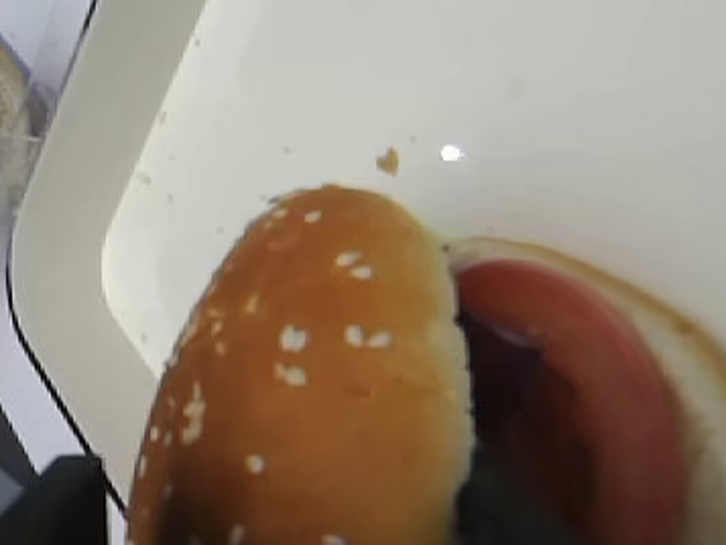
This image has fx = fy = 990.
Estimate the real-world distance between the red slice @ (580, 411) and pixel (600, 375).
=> 0.6 cm
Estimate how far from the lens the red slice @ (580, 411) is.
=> 14.8 cm
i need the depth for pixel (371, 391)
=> 11.4 cm
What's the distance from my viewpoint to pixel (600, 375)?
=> 14.8 cm
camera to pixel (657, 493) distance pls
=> 14.5 cm
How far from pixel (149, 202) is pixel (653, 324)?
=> 14.9 cm
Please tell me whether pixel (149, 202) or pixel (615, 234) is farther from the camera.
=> pixel (149, 202)
